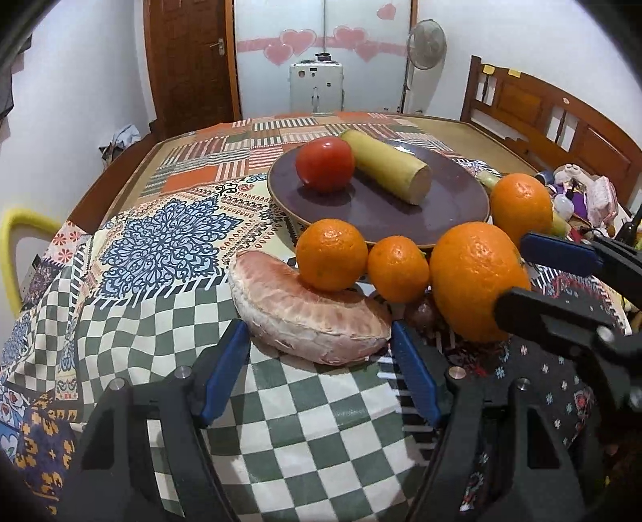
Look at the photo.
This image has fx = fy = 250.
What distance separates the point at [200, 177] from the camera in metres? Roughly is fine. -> about 0.64 m
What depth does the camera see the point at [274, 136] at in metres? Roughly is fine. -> about 0.85 m
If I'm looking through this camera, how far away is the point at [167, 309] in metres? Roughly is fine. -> about 0.13 m
